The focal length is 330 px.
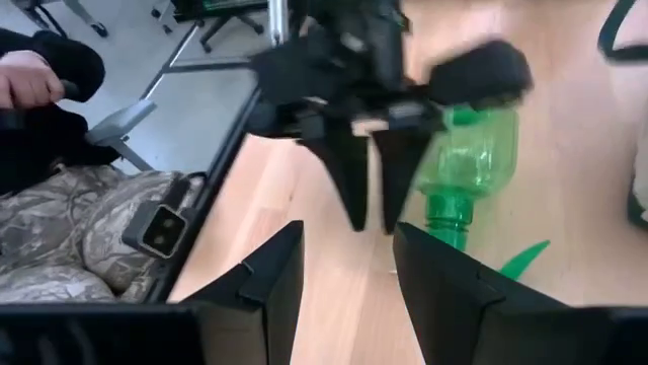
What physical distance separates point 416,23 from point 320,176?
244 mm

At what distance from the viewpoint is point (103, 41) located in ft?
7.450

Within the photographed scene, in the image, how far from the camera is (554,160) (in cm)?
27.2

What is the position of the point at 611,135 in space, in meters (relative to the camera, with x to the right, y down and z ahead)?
(0.238, -0.039, 0.269)

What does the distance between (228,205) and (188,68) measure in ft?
5.678

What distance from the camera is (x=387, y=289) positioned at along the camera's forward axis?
0.844 ft

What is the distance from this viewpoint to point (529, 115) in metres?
0.301

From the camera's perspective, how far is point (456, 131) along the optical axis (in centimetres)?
21.3

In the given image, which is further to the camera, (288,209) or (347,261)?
(288,209)

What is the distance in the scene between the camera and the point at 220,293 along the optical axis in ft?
0.204

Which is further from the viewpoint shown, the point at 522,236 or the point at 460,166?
the point at 522,236

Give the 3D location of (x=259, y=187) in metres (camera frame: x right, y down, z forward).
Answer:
(-0.067, 0.004, 0.350)

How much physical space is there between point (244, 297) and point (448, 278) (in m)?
0.042

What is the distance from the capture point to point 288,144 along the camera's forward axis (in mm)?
370

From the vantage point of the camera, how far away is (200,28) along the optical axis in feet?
6.483

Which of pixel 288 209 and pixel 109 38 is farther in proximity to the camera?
pixel 109 38

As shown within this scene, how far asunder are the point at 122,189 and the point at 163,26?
187.2 centimetres
